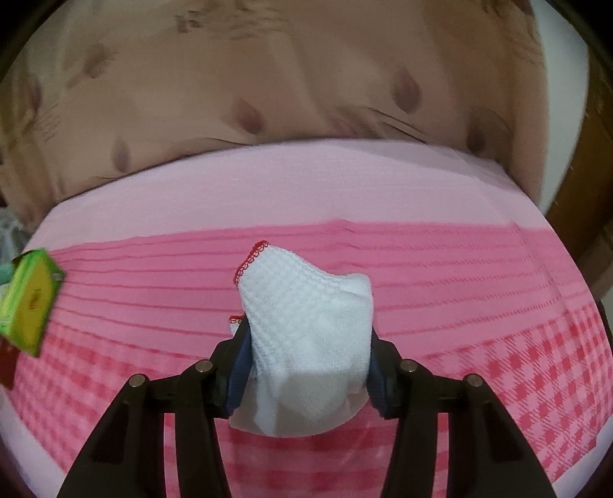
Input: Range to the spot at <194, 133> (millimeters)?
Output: 340mm
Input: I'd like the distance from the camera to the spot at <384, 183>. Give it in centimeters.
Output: 27.6cm
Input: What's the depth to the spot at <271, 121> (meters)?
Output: 0.328m
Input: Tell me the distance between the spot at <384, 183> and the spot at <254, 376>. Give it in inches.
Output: 10.4in
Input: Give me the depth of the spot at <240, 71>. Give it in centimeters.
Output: 25.9cm
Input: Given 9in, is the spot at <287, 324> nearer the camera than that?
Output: yes
